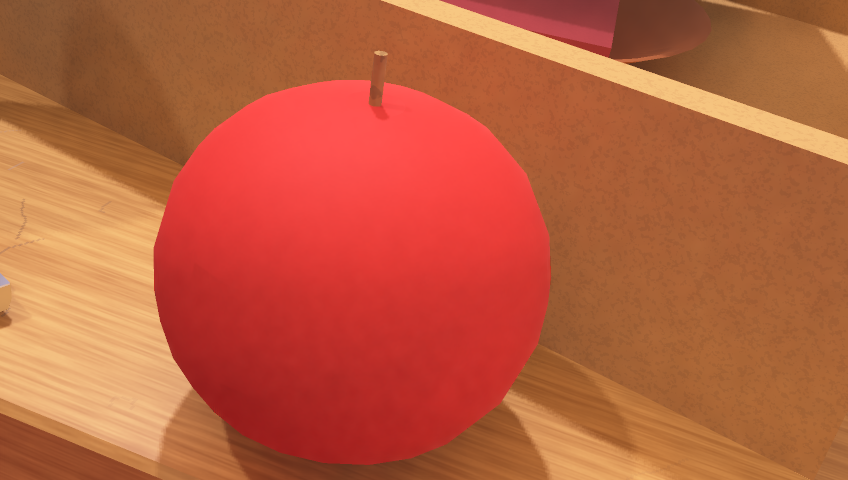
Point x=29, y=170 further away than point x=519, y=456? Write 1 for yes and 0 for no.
1
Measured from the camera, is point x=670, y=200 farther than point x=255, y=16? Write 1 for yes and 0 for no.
0
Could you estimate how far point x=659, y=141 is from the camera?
20.8 cm.
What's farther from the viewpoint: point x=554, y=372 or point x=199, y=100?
Point x=199, y=100 lies farther out.
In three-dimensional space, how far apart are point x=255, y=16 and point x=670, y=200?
Best guess: 12.7 cm.
